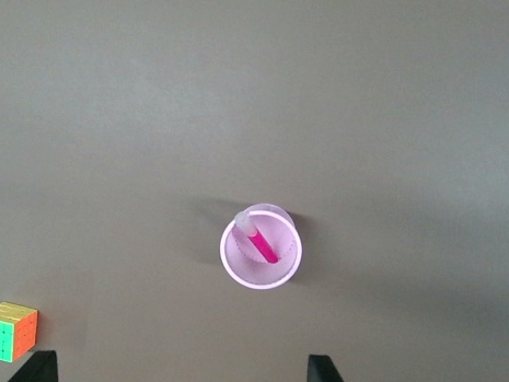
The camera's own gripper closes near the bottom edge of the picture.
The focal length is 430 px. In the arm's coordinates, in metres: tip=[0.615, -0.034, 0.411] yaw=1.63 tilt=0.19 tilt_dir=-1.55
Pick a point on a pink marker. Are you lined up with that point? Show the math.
Pink marker: pixel (259, 244)
Spot straight below the gripper: (257, 247)
Error right in the image ≈ 0.003 m
Error up in the image ≈ 0.004 m
Image right, in the arm's axes = (cos(yaw), sin(yaw)) = (cos(1.63), sin(1.63)) = (-0.059, 0.998)
Image up, in the arm's axes = (-sin(yaw), cos(yaw)) = (-0.998, -0.059)
Move = error right × image right + error up × image up = 0.003 × (-0.059, 0.998) + 0.004 × (-0.998, -0.059) = (-0.004, 0.003) m
New position = tip + move = (0.615, -0.034) + (-0.004, 0.003) = (0.611, -0.031) m
Length of the move = √((-0.004)² + 0.003²) = 0.005 m
Lined up (within 0.02 m)? 0.005 < 0.02, so yes
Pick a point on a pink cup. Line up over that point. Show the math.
Pink cup: pixel (228, 259)
Spot straight below the gripper: (257, 247)
Error right in the image ≈ -0.032 m
Error up in the image ≈ -0.012 m
Image right, in the arm's axes = (cos(yaw), sin(yaw)) = (cos(1.63), sin(1.63)) = (-0.059, 0.998)
Image up, in the arm's axes = (-sin(yaw), cos(yaw)) = (-0.998, -0.059)
Move = error right × image right + error up × image up = -0.032 × (-0.059, 0.998) + (-0.012) × (-0.998, -0.059) = (0.014, -0.031) m
New position = tip + move = (0.615, -0.034) + (0.014, -0.031) = (0.629, -0.065) m
Length of the move = √(0.014² + (-0.031)²) = 0.034 m
Lined up before moving (within 0.02 m)? 0.034 ≥ 0.02, so no
